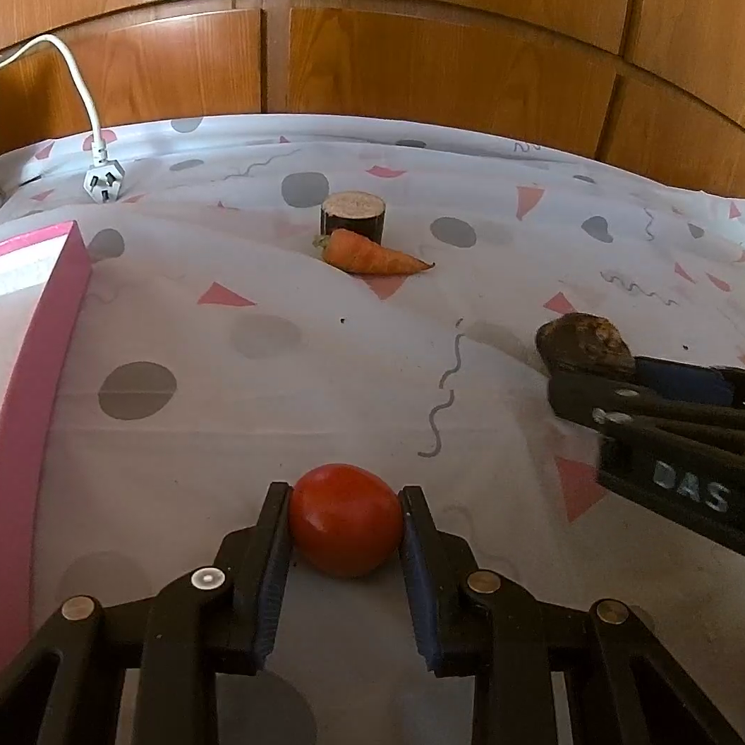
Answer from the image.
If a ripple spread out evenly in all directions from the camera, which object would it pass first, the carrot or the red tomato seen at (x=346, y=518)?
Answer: The red tomato
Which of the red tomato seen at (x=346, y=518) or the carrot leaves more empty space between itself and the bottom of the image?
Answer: The carrot
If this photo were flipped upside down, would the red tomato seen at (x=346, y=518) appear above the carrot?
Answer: Yes
